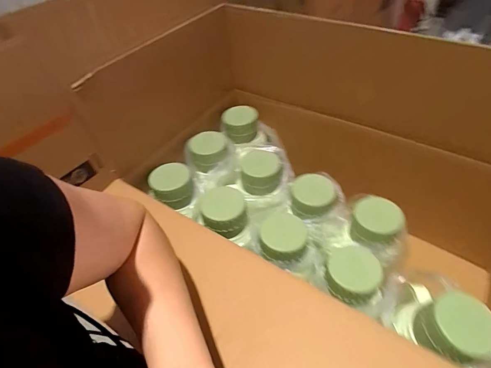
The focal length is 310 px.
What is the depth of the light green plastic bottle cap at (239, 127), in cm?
85.6
